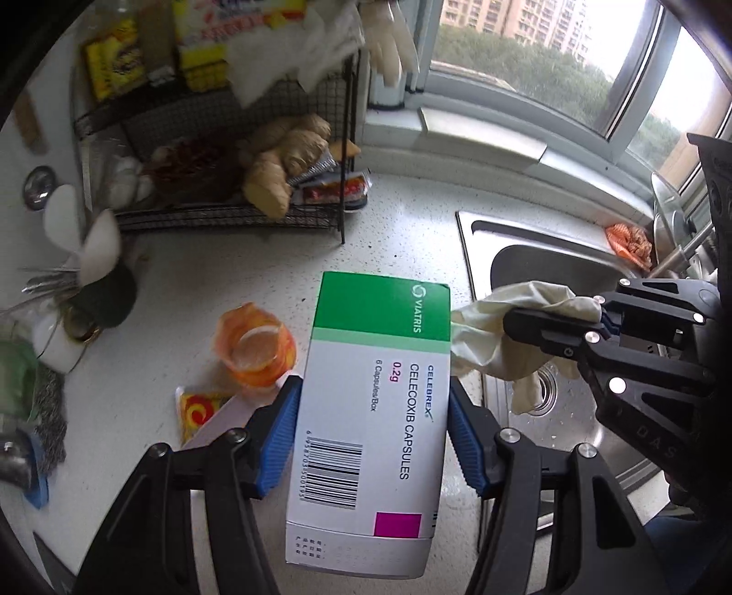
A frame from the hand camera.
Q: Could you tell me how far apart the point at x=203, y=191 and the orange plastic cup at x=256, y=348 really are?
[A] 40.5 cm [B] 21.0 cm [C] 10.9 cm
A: B
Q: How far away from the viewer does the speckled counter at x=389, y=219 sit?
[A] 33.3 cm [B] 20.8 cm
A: A
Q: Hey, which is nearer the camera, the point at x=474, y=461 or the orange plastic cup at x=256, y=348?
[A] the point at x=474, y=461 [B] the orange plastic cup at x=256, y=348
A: A
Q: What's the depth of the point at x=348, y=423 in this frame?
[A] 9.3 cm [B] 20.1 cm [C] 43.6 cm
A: A
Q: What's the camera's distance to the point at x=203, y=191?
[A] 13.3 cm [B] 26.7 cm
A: B
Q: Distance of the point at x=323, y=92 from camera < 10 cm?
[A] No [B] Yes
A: A
